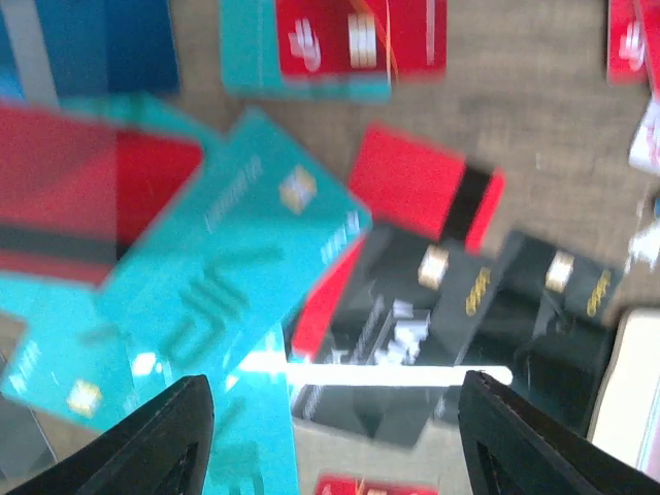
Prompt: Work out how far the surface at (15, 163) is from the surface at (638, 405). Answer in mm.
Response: 250

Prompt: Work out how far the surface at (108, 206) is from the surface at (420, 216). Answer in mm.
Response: 104

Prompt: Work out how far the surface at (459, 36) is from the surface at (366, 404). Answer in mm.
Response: 136

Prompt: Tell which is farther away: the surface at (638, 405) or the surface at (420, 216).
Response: surface at (638, 405)

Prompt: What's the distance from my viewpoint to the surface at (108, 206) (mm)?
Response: 130

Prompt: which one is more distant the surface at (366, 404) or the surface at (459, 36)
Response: surface at (366, 404)

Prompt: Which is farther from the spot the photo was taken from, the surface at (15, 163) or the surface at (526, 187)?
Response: surface at (526, 187)

